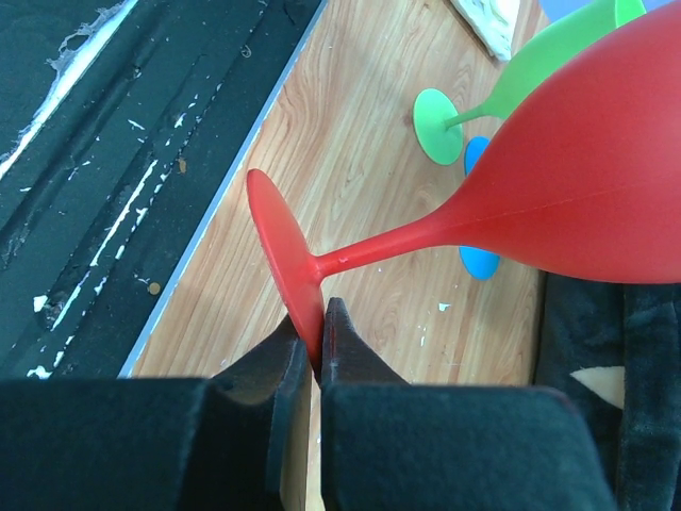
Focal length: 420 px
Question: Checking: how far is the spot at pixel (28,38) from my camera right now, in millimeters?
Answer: Close to 198 mm.

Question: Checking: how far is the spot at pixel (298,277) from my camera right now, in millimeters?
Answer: Close to 115 mm.

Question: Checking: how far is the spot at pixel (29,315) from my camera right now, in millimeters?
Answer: Close to 191 mm.

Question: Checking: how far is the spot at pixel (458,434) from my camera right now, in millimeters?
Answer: Close to 31 mm.

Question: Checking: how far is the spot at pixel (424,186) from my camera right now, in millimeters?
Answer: Close to 380 mm.

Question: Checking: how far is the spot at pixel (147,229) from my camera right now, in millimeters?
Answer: Close to 236 mm.

